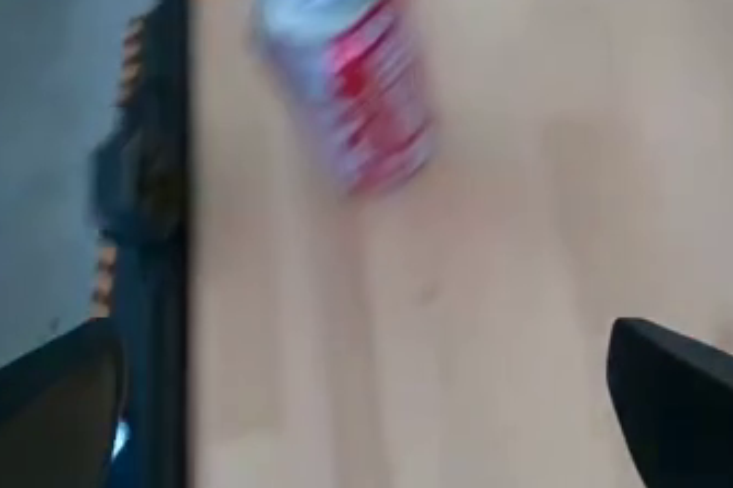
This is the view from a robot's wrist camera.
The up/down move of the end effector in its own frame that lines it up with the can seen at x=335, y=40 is three centimetres up.
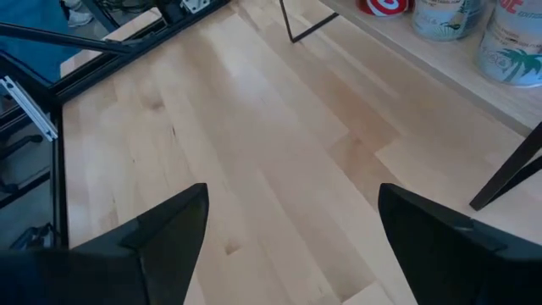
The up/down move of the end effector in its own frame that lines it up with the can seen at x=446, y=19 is eight centimetres up.
